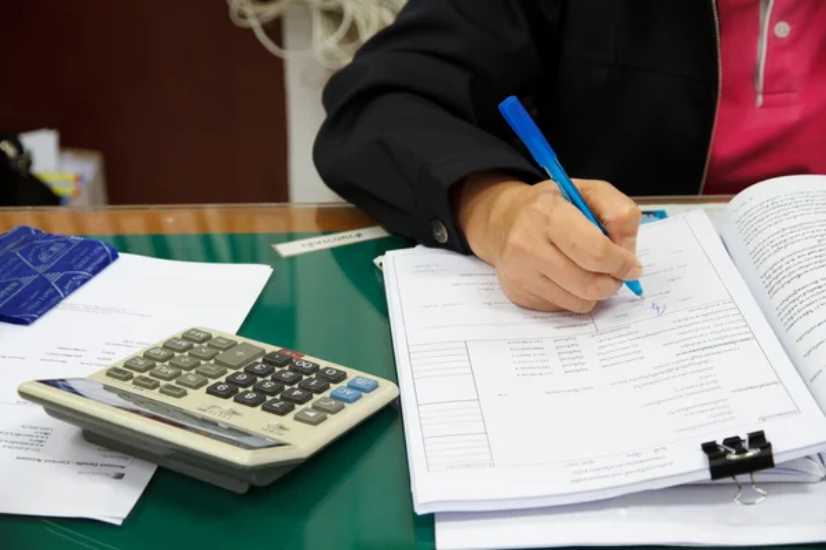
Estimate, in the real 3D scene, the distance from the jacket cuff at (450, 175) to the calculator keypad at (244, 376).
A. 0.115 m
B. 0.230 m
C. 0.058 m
B
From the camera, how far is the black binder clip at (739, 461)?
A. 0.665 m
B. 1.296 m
A
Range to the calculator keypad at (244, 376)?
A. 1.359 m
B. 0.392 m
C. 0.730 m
C
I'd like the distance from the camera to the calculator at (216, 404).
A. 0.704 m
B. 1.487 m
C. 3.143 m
A
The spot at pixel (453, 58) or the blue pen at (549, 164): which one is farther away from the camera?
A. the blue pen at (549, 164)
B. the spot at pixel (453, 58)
B
